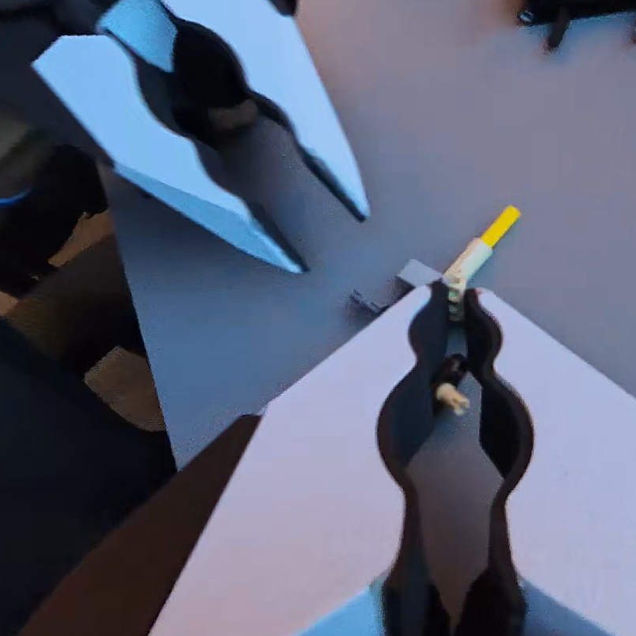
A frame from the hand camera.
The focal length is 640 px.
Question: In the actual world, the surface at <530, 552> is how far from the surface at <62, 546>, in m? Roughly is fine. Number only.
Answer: 0.20

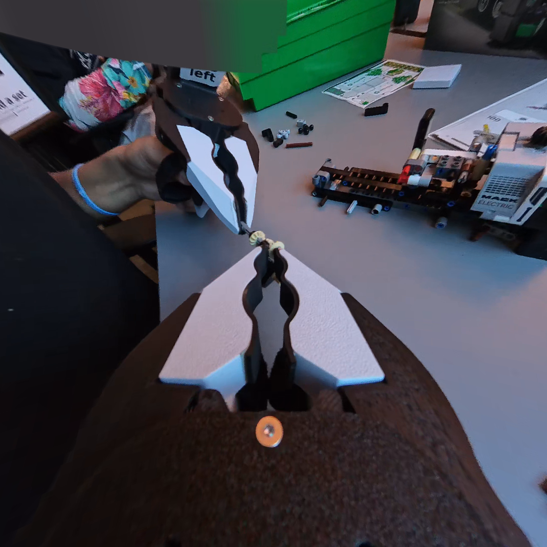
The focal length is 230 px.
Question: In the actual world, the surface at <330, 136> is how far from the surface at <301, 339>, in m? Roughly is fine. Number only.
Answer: 0.35

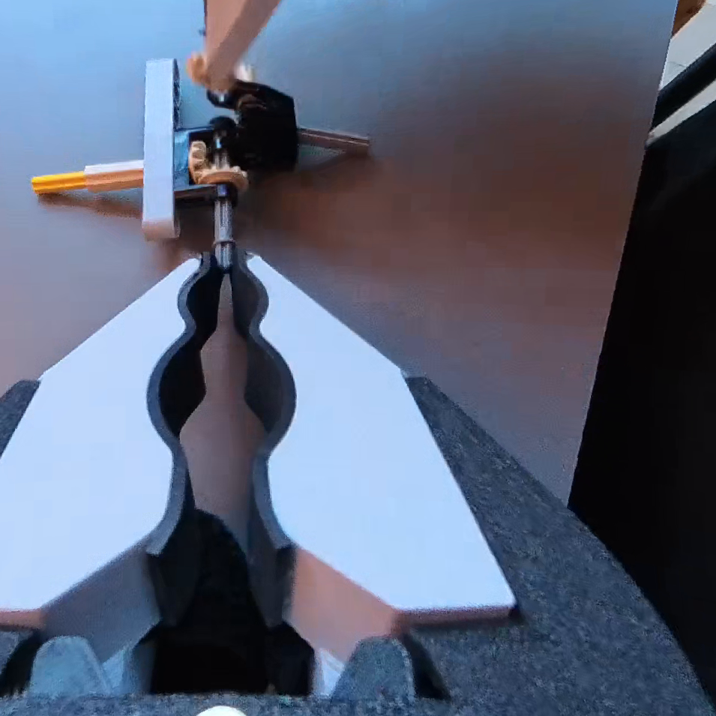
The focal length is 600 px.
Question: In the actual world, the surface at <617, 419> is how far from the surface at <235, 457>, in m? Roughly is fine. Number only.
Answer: 0.10

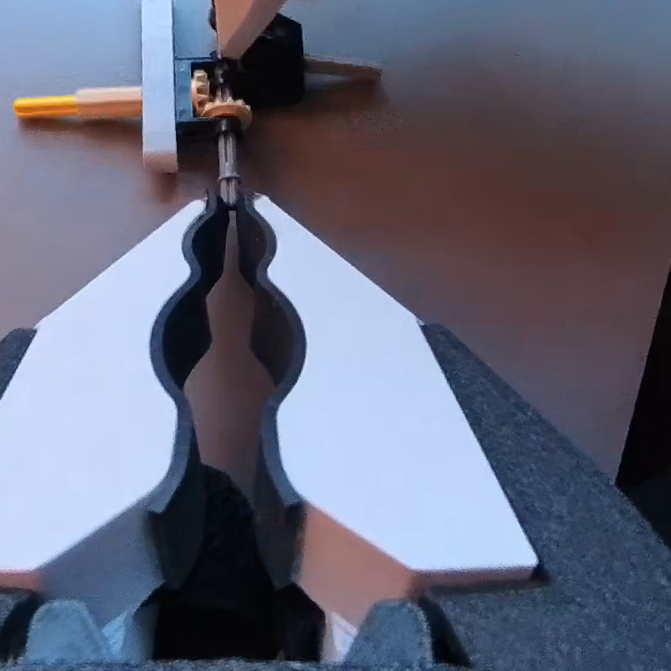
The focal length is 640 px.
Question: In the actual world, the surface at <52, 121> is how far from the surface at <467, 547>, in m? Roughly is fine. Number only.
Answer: 0.13

